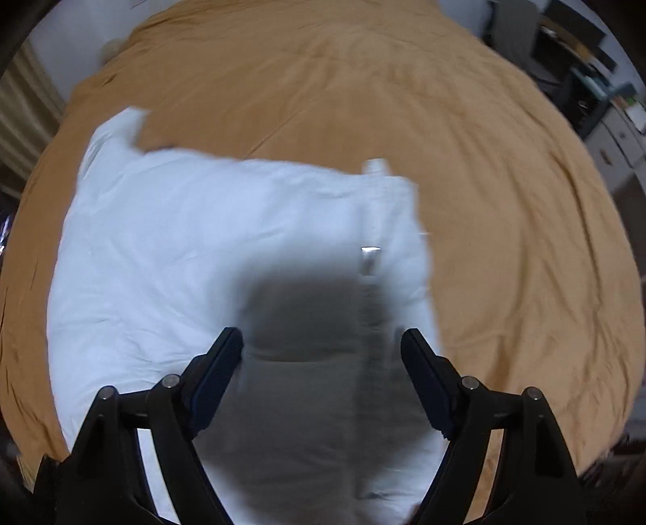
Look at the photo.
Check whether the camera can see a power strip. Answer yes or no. No
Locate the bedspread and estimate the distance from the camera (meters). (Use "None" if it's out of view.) (504,194), 0.253 meters
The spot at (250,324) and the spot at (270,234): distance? 0.053 meters
